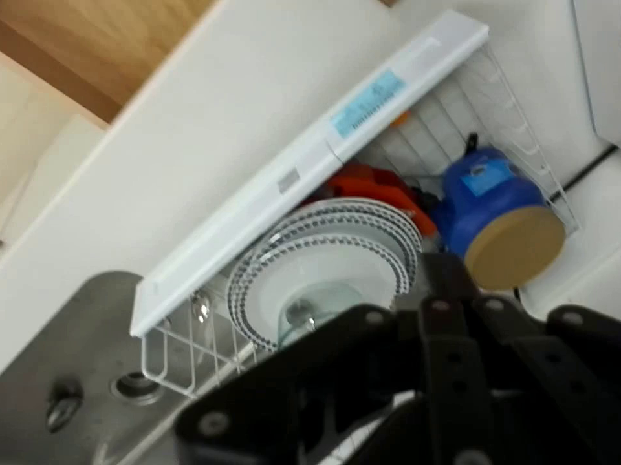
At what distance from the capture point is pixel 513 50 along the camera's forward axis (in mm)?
674

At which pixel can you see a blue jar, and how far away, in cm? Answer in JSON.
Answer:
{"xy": [491, 186], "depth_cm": 64.1}

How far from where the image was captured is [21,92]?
136.7 cm

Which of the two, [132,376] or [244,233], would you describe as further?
[132,376]

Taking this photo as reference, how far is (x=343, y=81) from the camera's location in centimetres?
65.4

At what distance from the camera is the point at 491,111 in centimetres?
67.2

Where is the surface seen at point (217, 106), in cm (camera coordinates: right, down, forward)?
(-12.1, -16.6, 63.9)

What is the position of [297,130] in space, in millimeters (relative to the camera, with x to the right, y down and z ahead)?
(-17, -145, 679)

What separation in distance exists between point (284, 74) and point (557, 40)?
41.0 cm

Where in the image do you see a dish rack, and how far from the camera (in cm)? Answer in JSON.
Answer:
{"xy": [452, 112], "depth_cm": 70.7}

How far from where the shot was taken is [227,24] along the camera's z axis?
585 millimetres

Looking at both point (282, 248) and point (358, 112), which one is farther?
point (282, 248)

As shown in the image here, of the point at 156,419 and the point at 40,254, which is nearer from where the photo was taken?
the point at 40,254

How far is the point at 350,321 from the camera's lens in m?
0.117

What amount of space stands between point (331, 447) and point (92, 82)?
30.35 inches

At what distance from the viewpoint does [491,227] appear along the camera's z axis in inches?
24.16

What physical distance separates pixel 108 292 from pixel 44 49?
444 mm

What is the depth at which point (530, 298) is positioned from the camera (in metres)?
0.769

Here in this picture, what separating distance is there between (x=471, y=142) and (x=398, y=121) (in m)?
0.143
